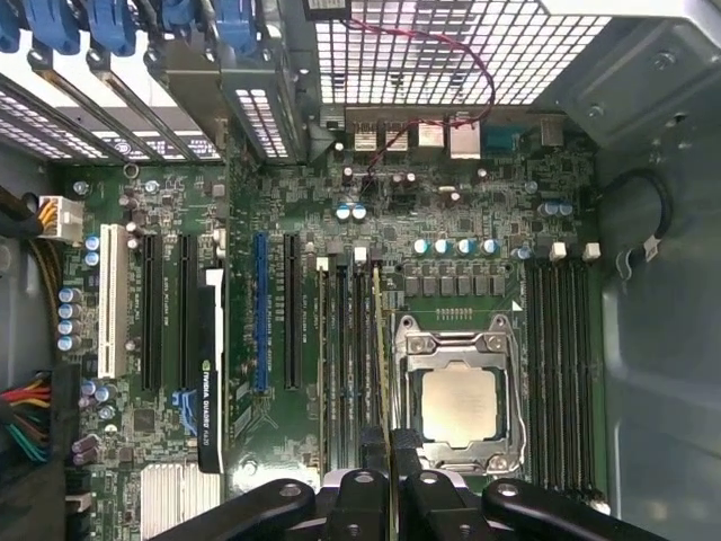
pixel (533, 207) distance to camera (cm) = 27.2
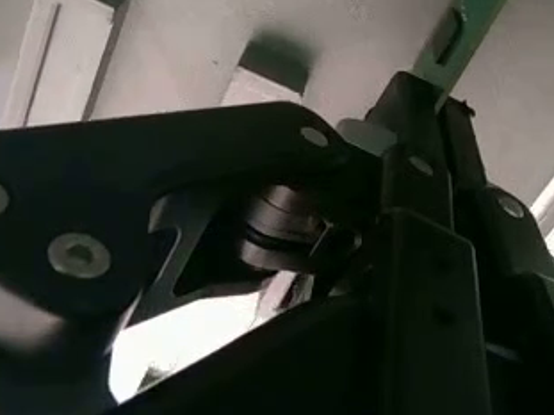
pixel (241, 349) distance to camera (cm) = 8.1
